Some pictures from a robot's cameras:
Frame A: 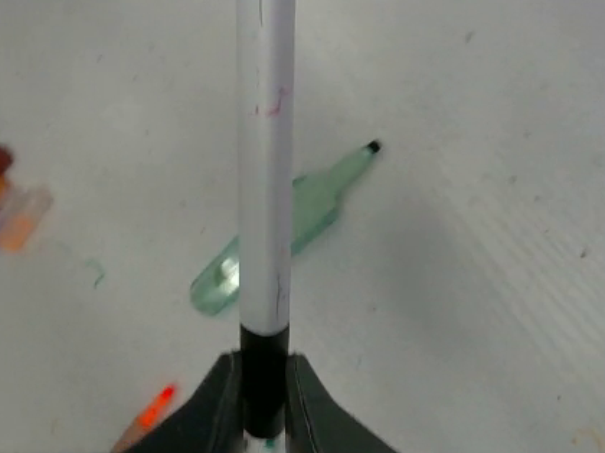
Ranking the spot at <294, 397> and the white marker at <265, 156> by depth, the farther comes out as the white marker at <265, 156>.
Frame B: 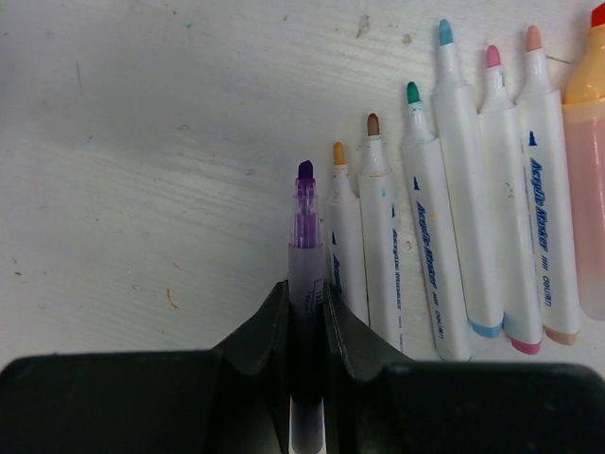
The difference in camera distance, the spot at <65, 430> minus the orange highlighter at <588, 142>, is -0.086 metres.
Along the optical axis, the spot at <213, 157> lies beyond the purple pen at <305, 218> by 0.022 metres.
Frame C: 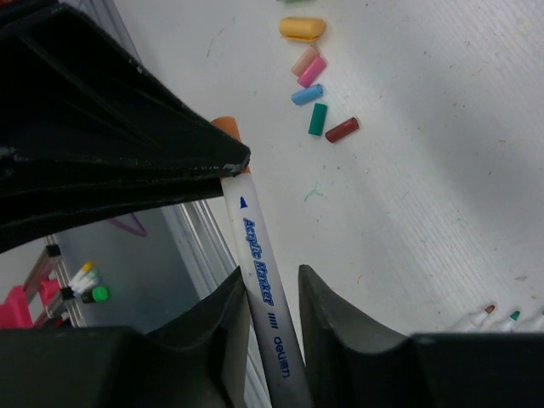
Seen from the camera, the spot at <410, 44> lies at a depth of 0.270 metres.
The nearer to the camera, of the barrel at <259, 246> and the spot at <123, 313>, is the barrel at <259, 246>.
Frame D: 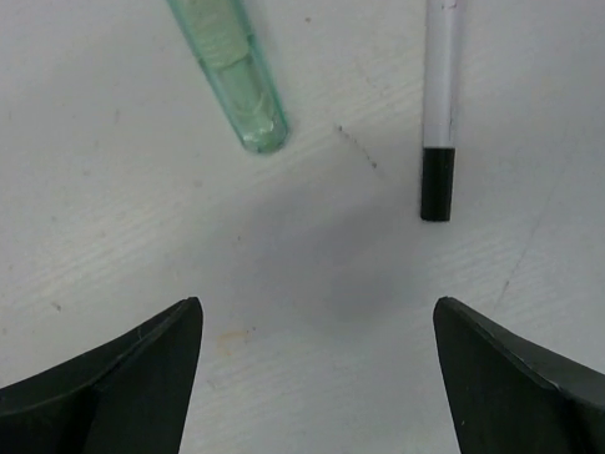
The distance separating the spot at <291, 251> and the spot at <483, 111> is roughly 0.099 metres.
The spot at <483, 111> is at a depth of 0.199 metres.
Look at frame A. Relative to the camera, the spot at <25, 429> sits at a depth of 0.311 metres.
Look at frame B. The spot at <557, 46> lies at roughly 0.117 metres from the camera.
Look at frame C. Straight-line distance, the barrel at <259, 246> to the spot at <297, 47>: 0.277 metres.
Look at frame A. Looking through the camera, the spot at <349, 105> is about 0.270 metres away.
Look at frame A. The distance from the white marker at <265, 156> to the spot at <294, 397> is 0.055 metres.
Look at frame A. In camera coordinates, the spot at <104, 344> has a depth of 0.299 metres.
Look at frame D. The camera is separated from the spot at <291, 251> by 0.215 metres.
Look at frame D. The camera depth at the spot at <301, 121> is 0.207 metres.
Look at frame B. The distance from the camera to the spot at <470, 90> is 0.120 metres.
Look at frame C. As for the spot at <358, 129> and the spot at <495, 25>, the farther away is the spot at <358, 129>.
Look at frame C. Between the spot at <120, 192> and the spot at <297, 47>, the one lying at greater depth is the spot at <297, 47>.
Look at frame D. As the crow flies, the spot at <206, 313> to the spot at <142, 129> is 0.085 metres.
